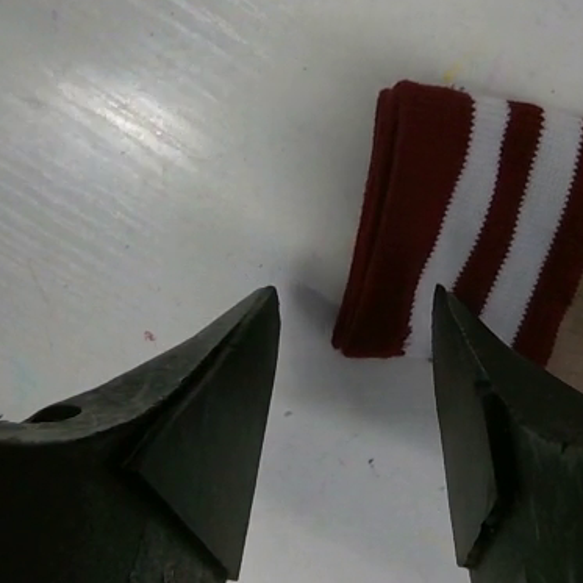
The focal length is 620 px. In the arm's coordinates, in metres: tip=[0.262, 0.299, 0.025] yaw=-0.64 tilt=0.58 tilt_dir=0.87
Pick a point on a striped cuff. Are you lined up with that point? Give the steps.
Striped cuff: at (490, 193)
Spot straight below the gripper: (353, 286)
Offset right in the image ≈ 0.034 m
Offset up in the image ≈ 0.024 m
Image right, in the arm's axes = (cos(yaw), sin(yaw)) = (cos(-0.64), sin(-0.64)) = (0.802, -0.597)
Image up, in the arm's axes = (-sin(yaw), cos(yaw)) = (0.597, 0.802)
Move = offset right * image right + offset up * image up = 0.034 * (0.802, -0.597) + 0.024 * (0.597, 0.802) = (0.042, -0.001) m
New position = tip + move = (0.262, 0.299) + (0.042, -0.001) = (0.304, 0.298) m
Distance to move = sqrt(0.042^2 + (-0.001)^2) = 0.042 m
Lined up (within 0.02 m)? 0.042 >= 0.02, so no
